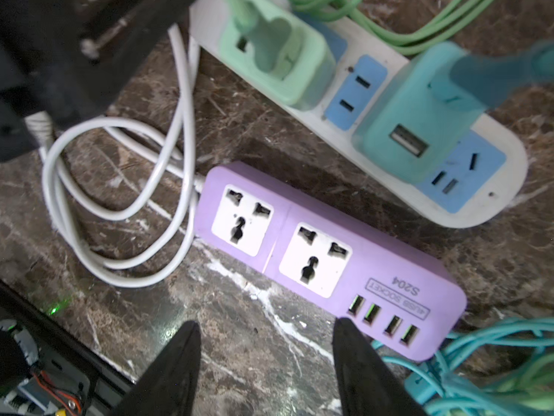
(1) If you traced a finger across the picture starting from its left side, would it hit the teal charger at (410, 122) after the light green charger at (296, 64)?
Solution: yes
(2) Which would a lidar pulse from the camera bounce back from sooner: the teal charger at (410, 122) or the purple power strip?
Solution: the teal charger
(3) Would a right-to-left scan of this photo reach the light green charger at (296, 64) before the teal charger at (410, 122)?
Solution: no
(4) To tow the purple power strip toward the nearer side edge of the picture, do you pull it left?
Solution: no
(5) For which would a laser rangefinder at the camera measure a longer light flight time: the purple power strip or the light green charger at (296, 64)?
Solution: the purple power strip
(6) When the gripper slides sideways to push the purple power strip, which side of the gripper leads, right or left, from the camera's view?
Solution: right
